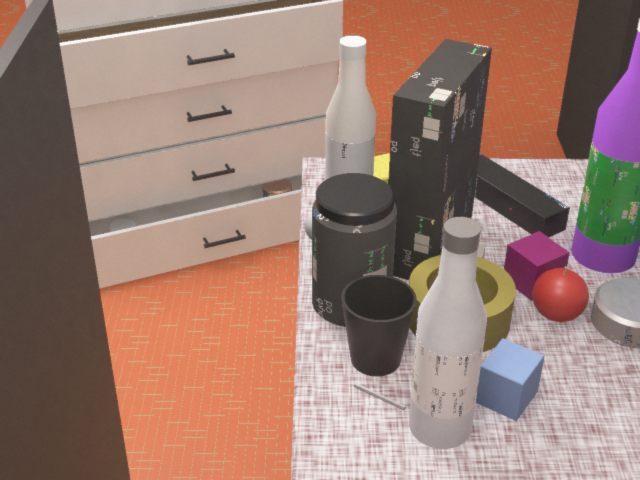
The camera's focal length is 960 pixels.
**How far into the scene is the box near x=519, y=199, counting from the camera? (in m) Digits only.**
1.18

**How far into the scene is the cup near x=377, y=337, counting from the camera? (in m) Digits only.**
0.93

**How far into the scene is the jar near x=350, y=237, counting from the camera? (in m) Digits only.**
0.96

**How far into the scene is point x=307, y=248, counting from the camera? (in m) Digits only.**
1.15

**How far into the scene is the block near x=509, y=379, counting from the camera? (in m) Digits only.**
0.90

**How far into the scene is point x=339, y=409, counting from the camera? (in m) Digits only.**
0.94

**nearer the camera? point x=609, y=32 or point x=345, y=277**
point x=345, y=277

**What distance separates point x=316, y=115 from the camera? (in m) Digits only.**
2.31

